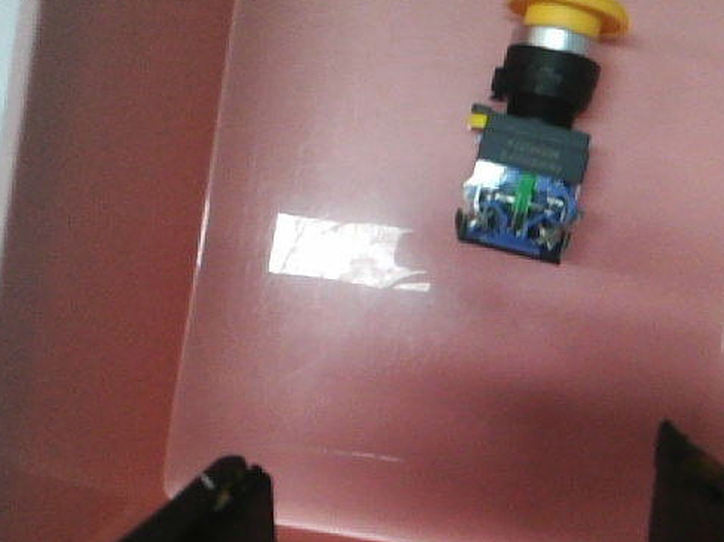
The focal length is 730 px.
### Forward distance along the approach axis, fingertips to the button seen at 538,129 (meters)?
0.125 meters more.

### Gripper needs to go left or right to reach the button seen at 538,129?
I'm going with right.

